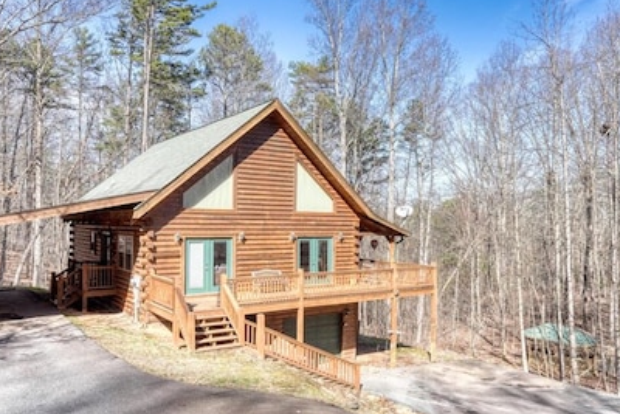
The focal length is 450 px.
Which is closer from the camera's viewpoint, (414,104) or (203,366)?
(203,366)

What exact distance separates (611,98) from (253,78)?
21776mm

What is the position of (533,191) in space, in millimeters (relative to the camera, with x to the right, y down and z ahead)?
(12781, -856, 25255)

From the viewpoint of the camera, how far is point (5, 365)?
30.5 ft

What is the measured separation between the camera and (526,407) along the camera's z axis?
11.0 metres

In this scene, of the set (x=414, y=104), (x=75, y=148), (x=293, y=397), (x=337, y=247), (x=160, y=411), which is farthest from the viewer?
(x=75, y=148)

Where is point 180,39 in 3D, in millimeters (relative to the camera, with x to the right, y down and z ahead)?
(-8250, -10650, 29172)

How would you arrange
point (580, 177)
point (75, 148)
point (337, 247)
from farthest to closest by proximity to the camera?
point (75, 148)
point (580, 177)
point (337, 247)

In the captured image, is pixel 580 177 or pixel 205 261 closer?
pixel 205 261

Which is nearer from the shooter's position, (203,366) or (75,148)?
(203,366)

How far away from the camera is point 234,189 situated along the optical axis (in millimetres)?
14831

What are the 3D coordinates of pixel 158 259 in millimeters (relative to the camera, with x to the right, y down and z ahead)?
(-4518, 1596, 13422)

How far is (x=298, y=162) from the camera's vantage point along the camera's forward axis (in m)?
16.2

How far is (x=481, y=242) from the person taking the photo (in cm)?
2408

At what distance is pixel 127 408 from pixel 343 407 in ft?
13.1

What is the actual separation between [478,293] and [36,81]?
2921 centimetres

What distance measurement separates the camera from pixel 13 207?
1359 inches

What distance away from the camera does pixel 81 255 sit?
1959 cm

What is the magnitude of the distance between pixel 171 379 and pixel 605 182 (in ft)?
72.3

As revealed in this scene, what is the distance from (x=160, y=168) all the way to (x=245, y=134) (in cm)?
374

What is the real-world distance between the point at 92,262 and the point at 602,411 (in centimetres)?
1714

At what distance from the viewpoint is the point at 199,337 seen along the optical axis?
11.8 metres

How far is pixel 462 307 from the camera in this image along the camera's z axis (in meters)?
30.1
